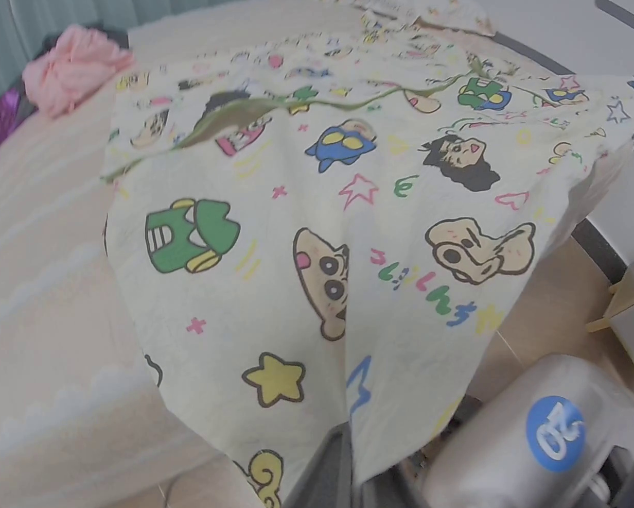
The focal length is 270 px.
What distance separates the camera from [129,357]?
11.0 cm

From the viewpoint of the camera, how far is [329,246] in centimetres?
12.2

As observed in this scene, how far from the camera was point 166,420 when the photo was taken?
12.9cm

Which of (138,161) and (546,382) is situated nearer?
(138,161)

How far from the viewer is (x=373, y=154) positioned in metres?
0.16

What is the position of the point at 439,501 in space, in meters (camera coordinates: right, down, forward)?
(0.122, 0.257, 0.187)

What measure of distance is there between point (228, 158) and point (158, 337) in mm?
108

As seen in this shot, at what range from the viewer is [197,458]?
7.22 inches

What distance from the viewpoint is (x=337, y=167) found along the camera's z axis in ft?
0.50

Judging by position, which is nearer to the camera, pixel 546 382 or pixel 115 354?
pixel 115 354

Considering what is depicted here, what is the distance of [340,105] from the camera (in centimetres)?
20.6

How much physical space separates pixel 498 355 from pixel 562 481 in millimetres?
371

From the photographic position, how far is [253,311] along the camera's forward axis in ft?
0.35

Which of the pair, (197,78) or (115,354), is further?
(197,78)

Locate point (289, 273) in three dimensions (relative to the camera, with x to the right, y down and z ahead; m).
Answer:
(-0.012, 0.008, 0.115)

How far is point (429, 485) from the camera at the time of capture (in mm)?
208

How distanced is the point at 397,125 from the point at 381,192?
0.09 metres

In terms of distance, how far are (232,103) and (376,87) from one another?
135 mm

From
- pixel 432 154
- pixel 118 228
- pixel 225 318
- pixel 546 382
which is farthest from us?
pixel 546 382

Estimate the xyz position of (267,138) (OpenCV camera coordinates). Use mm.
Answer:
(-33, -74, 169)

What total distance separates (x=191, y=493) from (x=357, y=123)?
2.033 ft

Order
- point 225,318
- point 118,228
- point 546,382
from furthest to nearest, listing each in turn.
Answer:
point 546,382
point 118,228
point 225,318

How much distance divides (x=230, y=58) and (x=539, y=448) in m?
0.61
